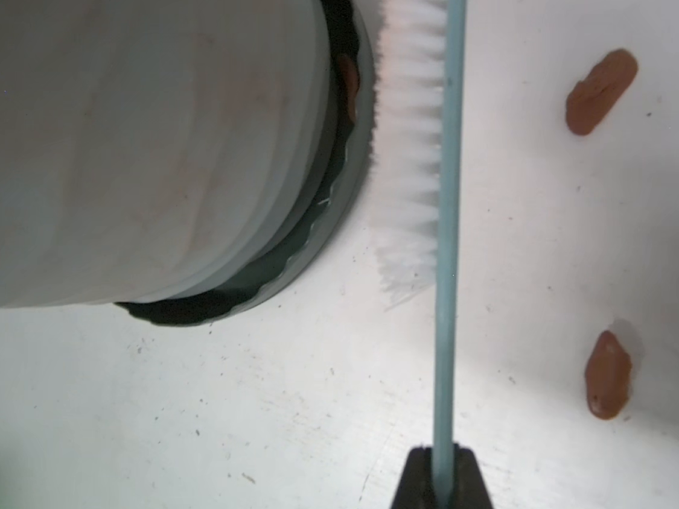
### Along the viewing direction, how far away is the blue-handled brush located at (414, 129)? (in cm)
It's 9.2 centimetres away.

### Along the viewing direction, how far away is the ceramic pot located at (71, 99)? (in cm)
It's 12.9 centimetres away.

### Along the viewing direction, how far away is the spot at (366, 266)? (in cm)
It's 20.7 centimetres away.

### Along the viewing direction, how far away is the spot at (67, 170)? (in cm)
It's 13.5 centimetres away.

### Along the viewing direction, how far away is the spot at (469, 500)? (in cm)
It's 7.3 centimetres away.

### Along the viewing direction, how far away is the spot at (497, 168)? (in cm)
It's 17.4 centimetres away.

